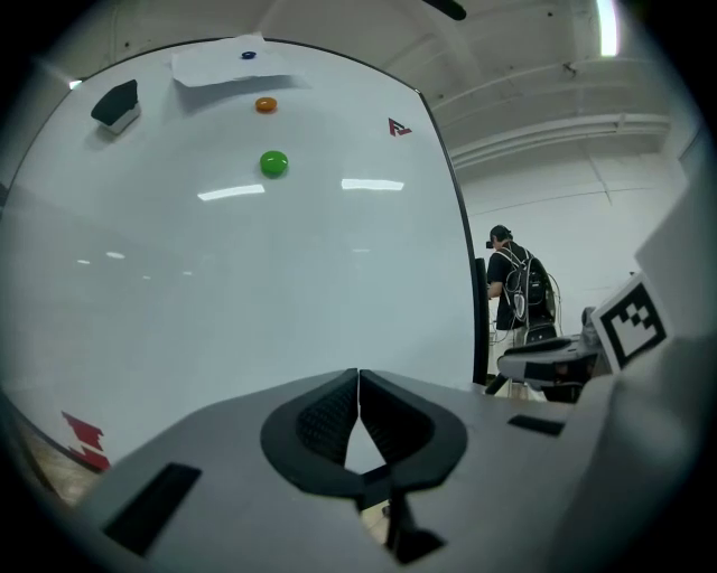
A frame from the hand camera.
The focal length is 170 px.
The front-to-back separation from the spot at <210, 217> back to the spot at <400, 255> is 9 cm.
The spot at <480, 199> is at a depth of 192 cm.
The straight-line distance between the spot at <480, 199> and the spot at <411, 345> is 271 cm.
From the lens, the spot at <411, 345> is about 21 cm away.
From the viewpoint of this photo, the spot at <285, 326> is 15 cm away.
